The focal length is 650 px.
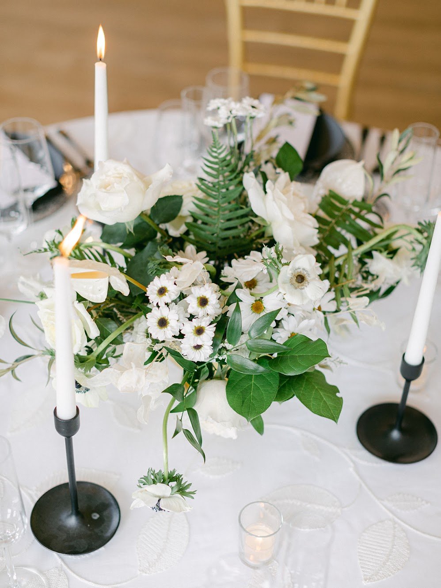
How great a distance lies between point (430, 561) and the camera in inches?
34.3

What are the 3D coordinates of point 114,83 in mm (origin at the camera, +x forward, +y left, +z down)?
(3531, 580, -1146)

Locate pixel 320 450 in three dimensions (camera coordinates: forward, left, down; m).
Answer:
(1.01, -0.16, 0.24)

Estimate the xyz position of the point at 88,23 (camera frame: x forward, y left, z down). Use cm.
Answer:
(399, 81, -167)

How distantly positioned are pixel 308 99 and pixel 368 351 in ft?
1.67

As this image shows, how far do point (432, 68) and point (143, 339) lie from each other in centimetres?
347

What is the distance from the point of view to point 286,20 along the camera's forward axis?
4.01 meters

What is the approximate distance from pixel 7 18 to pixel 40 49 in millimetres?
457

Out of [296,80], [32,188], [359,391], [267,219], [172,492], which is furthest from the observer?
[296,80]

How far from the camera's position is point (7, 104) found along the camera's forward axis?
3.34 metres

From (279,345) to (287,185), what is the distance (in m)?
0.27

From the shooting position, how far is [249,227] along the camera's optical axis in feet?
3.19

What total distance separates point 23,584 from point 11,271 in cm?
63

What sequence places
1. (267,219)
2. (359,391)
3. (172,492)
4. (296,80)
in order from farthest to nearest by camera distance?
(296,80)
(359,391)
(267,219)
(172,492)

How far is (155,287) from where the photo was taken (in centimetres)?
78

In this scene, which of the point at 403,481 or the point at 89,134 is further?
the point at 89,134

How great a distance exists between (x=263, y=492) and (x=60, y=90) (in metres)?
3.00

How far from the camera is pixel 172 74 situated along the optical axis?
11.9ft

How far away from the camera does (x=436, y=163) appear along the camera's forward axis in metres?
1.49

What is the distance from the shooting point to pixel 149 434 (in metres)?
1.02

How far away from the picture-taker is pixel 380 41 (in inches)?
155

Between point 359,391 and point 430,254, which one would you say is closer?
point 430,254

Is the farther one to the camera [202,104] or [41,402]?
[202,104]
